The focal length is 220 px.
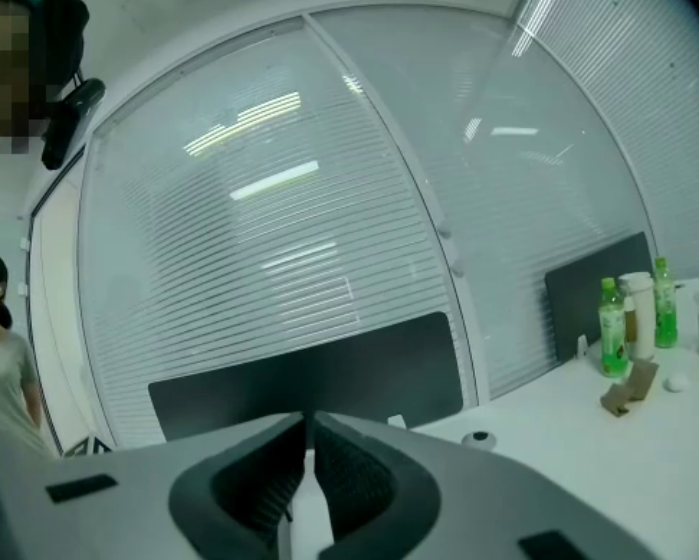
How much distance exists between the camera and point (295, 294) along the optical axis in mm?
487

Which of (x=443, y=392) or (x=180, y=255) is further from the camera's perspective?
(x=180, y=255)

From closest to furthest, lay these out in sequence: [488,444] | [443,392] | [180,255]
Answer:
[488,444], [443,392], [180,255]

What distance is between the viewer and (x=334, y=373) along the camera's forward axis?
16.89 inches

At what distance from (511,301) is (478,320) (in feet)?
0.363

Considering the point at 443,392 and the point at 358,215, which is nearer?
the point at 443,392

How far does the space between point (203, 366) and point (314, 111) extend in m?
0.784

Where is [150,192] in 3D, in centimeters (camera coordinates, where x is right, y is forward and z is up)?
(-64.6, 52.8, 32.3)

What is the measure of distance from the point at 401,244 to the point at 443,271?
114 millimetres

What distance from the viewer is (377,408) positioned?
1.386ft

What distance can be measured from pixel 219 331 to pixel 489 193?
30.72 inches

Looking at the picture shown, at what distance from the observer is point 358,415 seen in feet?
1.373

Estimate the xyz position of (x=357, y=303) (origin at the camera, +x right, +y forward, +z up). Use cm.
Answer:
(1.8, 48.6, -5.1)

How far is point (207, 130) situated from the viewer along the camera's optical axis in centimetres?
56.3

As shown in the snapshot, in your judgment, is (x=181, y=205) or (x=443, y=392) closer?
(x=443, y=392)

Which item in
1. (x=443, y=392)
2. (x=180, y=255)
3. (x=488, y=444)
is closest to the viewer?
(x=488, y=444)

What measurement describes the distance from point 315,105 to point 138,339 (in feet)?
2.919

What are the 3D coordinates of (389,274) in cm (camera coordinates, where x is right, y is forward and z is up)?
(8.9, 49.5, 1.4)

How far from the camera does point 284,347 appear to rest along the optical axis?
46.8 centimetres

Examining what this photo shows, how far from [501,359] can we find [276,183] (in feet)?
2.331

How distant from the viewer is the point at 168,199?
0.524 m

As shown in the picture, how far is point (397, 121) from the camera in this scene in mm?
548

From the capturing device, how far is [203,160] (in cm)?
54.3
